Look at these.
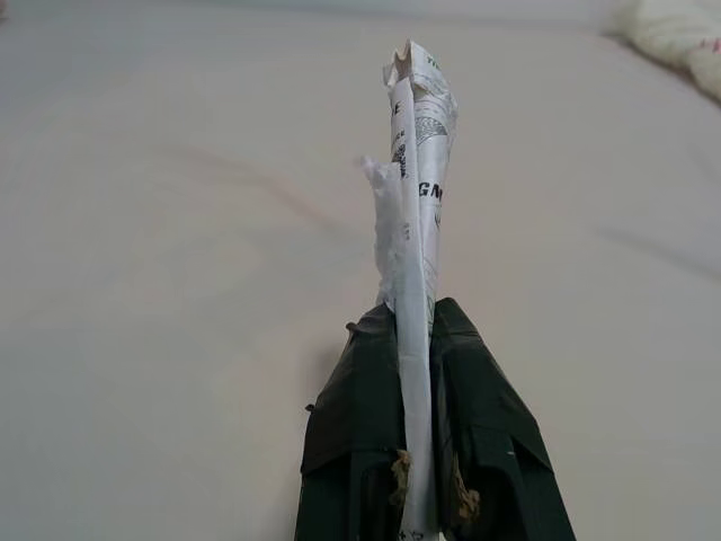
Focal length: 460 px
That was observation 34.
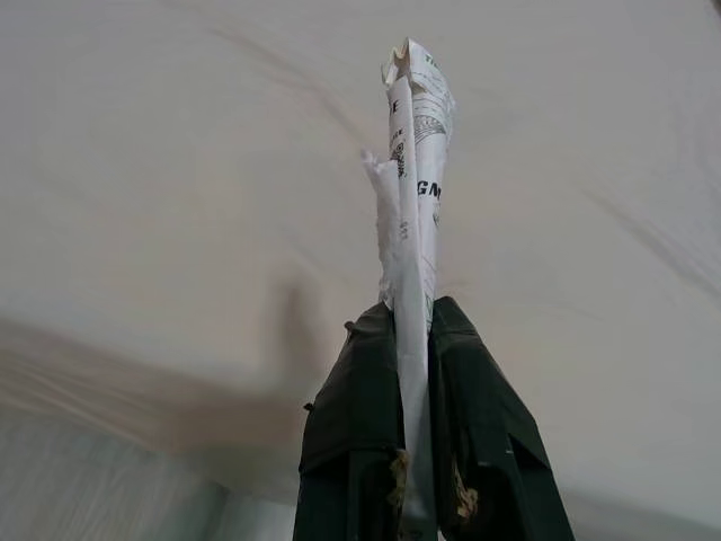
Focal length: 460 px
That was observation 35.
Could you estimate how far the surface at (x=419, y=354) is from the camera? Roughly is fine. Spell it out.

Eight centimetres.

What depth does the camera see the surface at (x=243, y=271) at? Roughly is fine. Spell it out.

Thirty-two centimetres.

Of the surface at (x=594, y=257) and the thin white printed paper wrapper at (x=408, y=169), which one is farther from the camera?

The surface at (x=594, y=257).

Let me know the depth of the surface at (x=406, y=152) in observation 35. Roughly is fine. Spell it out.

Eleven centimetres.

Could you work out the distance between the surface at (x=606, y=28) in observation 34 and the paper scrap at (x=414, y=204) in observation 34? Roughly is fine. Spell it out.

Ninety-five centimetres.

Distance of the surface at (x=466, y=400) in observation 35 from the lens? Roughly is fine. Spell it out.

Seven centimetres.

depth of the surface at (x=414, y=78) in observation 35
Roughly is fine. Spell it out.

Twelve centimetres.

